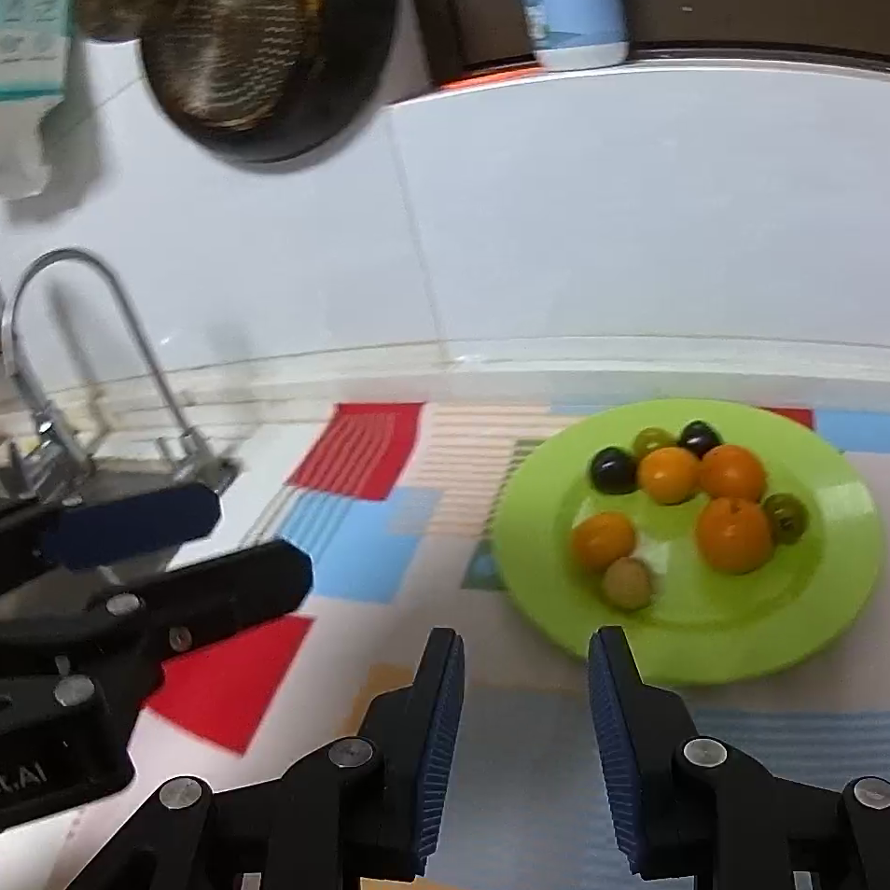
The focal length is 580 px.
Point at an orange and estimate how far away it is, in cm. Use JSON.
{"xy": [731, 532], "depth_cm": 27.4}
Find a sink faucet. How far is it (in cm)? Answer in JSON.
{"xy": [198, 465], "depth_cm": 44.3}
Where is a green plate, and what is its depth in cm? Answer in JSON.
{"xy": [711, 624], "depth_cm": 26.5}
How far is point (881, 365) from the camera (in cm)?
34.2
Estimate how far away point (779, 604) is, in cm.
26.4
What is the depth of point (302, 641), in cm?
30.3
